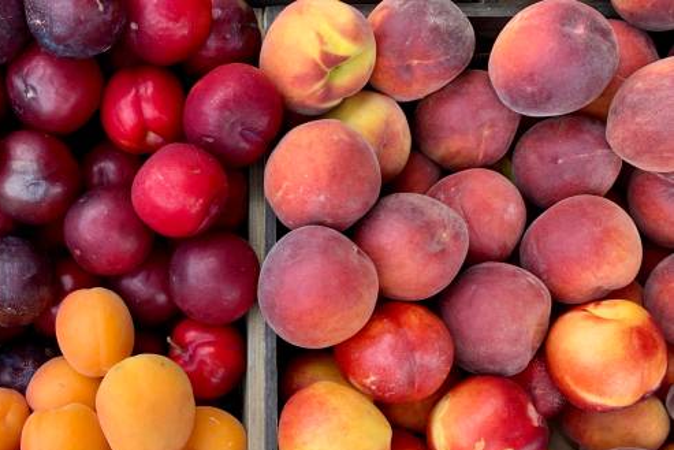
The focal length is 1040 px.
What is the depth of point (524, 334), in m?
0.561
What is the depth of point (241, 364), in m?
0.618
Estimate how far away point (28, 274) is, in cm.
57.8
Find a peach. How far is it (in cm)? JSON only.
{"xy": [606, 354], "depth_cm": 55.4}
